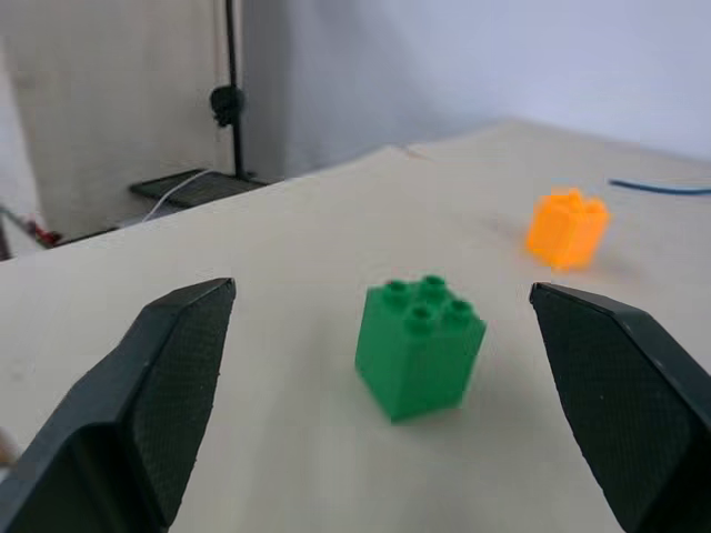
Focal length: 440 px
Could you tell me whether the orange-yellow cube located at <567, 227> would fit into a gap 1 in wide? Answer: No
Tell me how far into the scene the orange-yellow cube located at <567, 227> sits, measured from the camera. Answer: About 10.0 in
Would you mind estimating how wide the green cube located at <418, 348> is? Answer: About 1.6 in
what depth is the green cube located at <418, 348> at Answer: About 5.3 in
